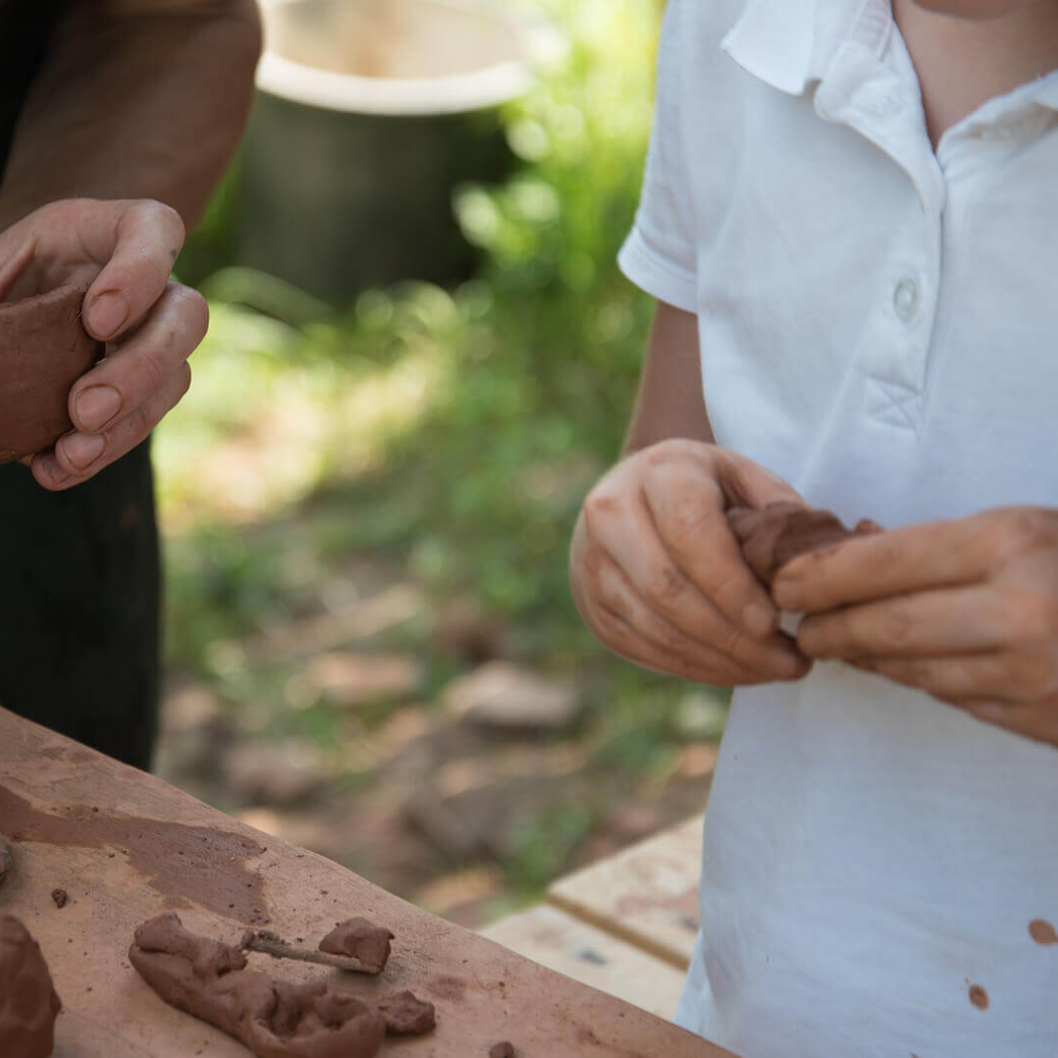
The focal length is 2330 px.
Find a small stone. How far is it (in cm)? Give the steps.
Pixel: (510, 698)
Endpoints: (444, 692), (577, 703)
Size in pixels = sqrt((577 - 444)**2 + (703 - 692)**2) = 133 px
Physical size ~ 12.0 cm
Depth = focal length * physical size / size in pixels = 2330 * 12.0 / 133 = 210.2 cm
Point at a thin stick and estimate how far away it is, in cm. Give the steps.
Pixel: (299, 952)
Endpoints: (241, 938), (378, 971)
Size in pixels = sqrt((378 - 241)**2 + (971 - 938)**2) = 141 px
Physical size ~ 5.9 cm
Depth = focal length * physical size / size in pixels = 2330 * 5.9 / 141 = 97.5 cm
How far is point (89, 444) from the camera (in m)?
1.140
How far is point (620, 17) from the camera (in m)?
2.691
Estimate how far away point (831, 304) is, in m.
1.053
